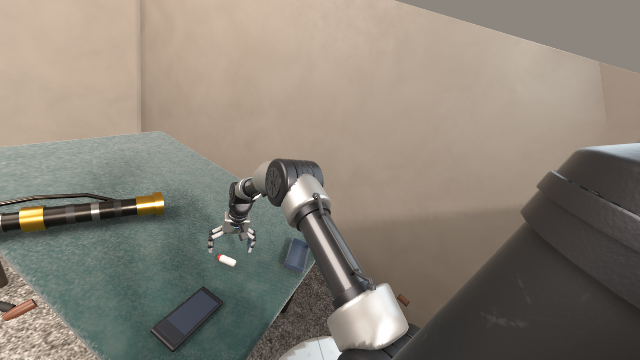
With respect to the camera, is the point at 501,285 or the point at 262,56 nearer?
the point at 501,285

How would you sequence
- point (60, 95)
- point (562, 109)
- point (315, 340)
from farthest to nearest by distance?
point (60, 95)
point (562, 109)
point (315, 340)

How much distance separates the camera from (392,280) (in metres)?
1.71

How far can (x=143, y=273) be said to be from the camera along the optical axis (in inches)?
29.39

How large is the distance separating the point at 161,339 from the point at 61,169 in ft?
3.06

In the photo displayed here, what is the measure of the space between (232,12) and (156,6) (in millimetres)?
803

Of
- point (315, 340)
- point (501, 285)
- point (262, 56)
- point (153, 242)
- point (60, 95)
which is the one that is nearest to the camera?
point (501, 285)

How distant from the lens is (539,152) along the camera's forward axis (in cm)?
115.1

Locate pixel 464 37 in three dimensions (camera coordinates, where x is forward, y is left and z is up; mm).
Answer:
(1139, -724, 714)

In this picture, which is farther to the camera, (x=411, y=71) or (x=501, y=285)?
(x=411, y=71)

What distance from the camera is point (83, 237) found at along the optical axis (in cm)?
77.9

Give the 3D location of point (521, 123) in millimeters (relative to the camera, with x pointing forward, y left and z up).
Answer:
(1146, -1015, 285)

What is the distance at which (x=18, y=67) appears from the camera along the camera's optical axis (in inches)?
60.49

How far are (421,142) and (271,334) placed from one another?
1478mm

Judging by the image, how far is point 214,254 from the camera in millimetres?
897

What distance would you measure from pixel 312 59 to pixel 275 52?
0.946ft

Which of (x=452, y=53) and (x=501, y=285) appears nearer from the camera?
(x=501, y=285)

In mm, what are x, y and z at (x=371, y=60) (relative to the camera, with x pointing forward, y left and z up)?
(1339, -303, 703)

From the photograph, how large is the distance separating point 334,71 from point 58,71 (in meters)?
2.07

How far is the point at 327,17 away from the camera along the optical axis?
4.487ft

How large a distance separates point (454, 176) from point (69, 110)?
9.650ft

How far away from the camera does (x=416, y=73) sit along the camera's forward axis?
1266 mm

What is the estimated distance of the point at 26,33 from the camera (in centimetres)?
149.9
